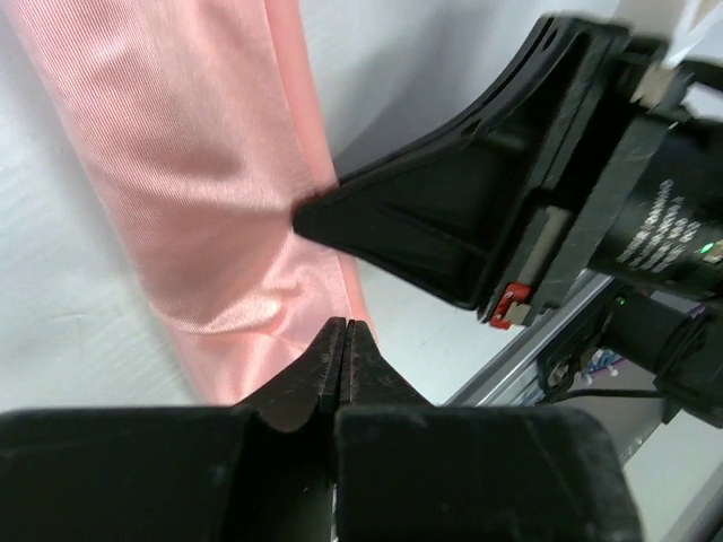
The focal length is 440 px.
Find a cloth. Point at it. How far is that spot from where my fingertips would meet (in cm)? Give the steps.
Where the fingertips would meet: at (347, 325), depth ≈ 14.9 cm
Cloth: at (186, 104), depth ≈ 13.7 cm
Ahead = object depth − fingertip depth = 13.7 − 14.9 = -1.2 cm
Right of the fingertips ≈ -5.0 cm
Down from the fingertips ≈ -7.0 cm
Straight-line distance = √(ahead² + right² + down²) = √((-1.2)² + (-5.0)² + (-7.0)²) = 8.7 cm
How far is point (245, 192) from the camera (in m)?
0.161
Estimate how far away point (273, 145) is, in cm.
15.9
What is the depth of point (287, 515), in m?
0.059
